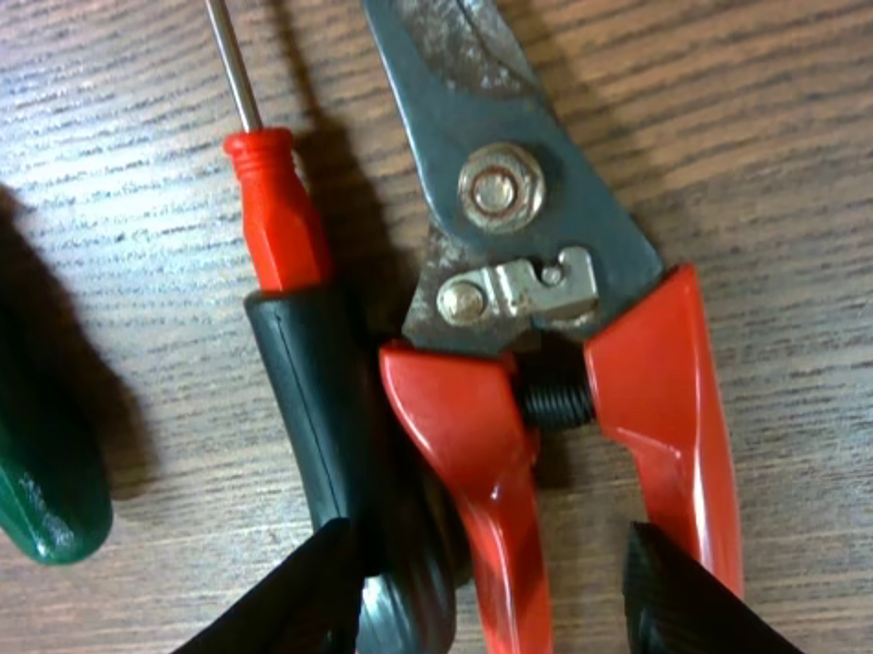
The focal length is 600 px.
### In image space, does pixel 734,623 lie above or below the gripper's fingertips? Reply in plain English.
In the image, pixel 734,623 is below the gripper's fingertips.

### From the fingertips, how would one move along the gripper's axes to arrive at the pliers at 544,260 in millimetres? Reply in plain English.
Expressed in the hand's own frame, the displacement to the pliers at 544,260 is 8 mm right, 44 mm up and 11 mm forward.

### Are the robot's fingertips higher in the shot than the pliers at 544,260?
No.

